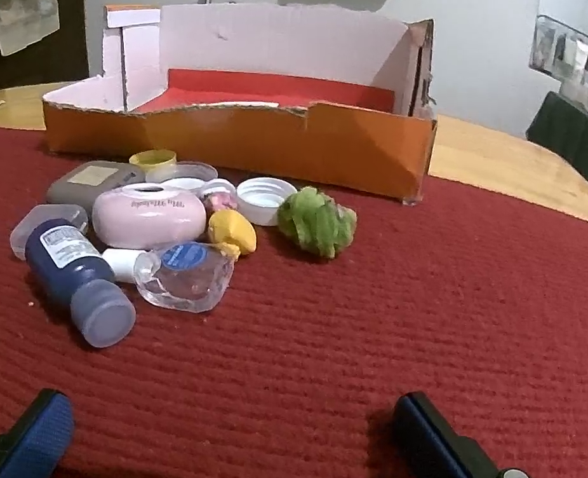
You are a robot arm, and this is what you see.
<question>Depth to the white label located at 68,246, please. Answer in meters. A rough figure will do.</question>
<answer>Approx. 0.13 meters.</answer>
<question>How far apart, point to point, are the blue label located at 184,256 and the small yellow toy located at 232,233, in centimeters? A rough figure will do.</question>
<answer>Approx. 3 centimeters.</answer>
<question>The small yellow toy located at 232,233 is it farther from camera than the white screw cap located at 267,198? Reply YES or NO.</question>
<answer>NO.</answer>
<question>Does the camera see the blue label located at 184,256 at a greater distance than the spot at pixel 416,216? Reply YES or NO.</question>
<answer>NO.</answer>
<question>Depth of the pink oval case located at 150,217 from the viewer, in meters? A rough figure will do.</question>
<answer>Approx. 0.15 meters.</answer>
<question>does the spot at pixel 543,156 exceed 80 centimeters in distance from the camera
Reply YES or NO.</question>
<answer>NO.</answer>
